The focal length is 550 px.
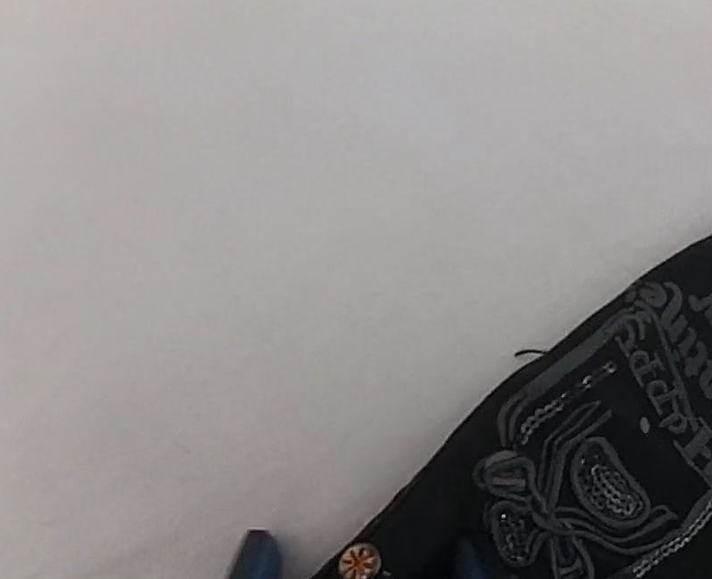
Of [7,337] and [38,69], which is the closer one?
[7,337]

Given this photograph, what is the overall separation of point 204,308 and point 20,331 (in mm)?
63

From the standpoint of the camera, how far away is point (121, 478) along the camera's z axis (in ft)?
0.418

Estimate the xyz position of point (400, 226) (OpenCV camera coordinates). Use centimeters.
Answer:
(1.3, -1.8, 15.8)

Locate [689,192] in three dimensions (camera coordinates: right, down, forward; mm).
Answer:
(114, -39, 165)

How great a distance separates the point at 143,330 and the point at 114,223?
0.041m

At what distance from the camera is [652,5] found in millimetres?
218

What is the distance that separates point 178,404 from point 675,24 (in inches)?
10.58

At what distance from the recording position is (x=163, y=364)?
141 millimetres

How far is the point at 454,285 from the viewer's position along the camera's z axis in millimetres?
149

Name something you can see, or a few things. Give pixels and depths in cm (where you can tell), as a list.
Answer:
- grey printed emblem [623, 447]: 13.6 cm
- orange button [361, 563]

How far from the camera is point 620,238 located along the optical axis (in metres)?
0.156

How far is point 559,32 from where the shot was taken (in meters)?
0.202

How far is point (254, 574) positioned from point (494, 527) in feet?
0.201

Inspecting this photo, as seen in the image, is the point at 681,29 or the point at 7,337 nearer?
the point at 7,337

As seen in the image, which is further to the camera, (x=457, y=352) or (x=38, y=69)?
(x=38, y=69)

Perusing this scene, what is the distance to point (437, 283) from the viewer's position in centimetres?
14.9

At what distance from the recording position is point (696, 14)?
0.219 metres
